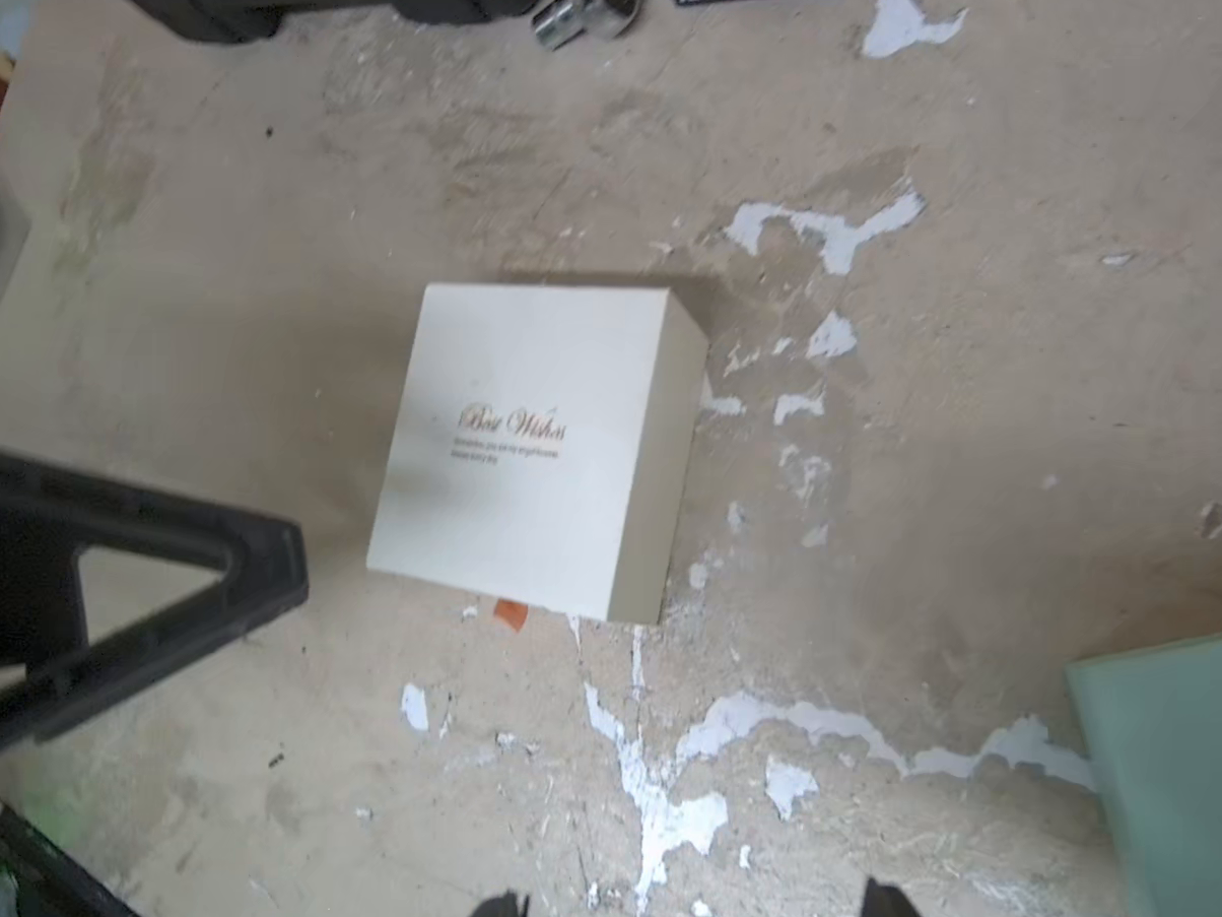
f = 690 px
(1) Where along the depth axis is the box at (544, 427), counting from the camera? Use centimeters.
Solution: 20.6
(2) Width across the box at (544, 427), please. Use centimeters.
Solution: 9.7
